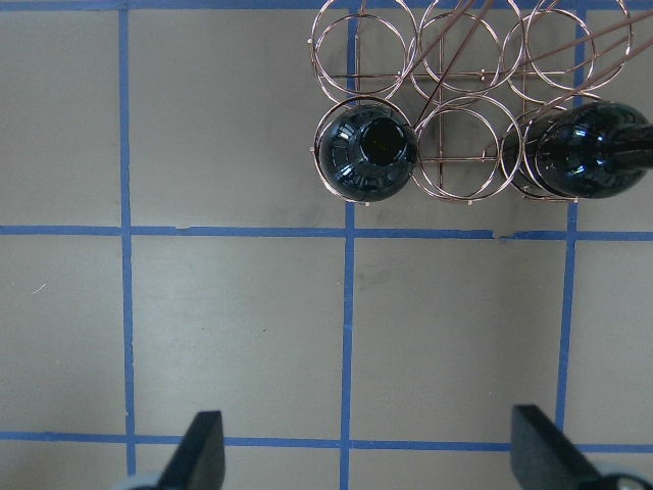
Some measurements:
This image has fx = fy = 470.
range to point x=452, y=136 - 50.0 cm
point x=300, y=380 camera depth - 52.9 cm
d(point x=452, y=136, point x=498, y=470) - 37.8 cm
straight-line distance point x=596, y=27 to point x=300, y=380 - 49.3 cm
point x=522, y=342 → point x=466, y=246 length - 12.4 cm
